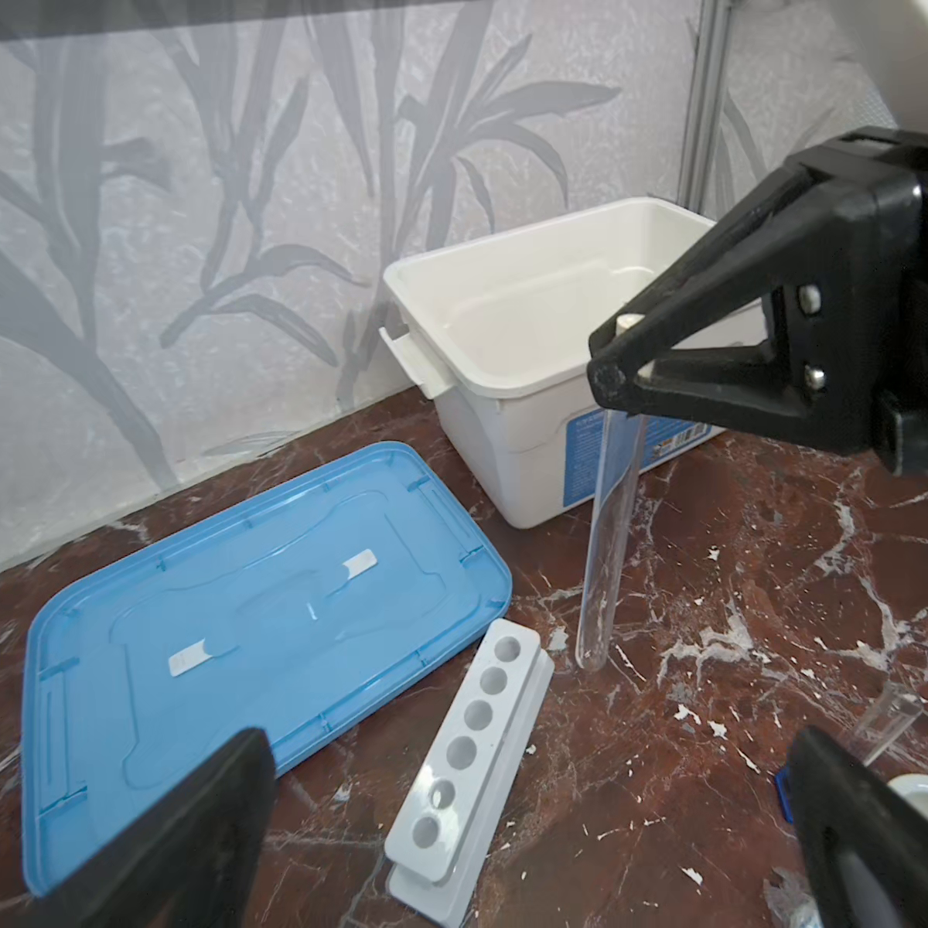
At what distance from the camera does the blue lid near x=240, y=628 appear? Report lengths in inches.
The camera is 16.4 inches from the blue lid near x=240, y=628.

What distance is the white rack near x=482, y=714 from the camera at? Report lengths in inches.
12.9 inches.

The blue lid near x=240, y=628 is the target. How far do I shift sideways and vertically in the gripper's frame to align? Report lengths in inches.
The alignment correction needed for the blue lid near x=240, y=628 in the gripper's frame is 9.0 inches left and 8.3 inches down.

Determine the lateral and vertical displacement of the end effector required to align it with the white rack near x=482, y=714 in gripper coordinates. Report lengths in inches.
In gripper coordinates, pointing the fingers straight at the white rack near x=482, y=714 calls for a shift of 1.1 inches left and 7.6 inches down.

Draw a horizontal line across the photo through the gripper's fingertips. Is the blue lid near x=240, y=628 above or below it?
The blue lid near x=240, y=628 appears above the gripper's fingertips in the photo.

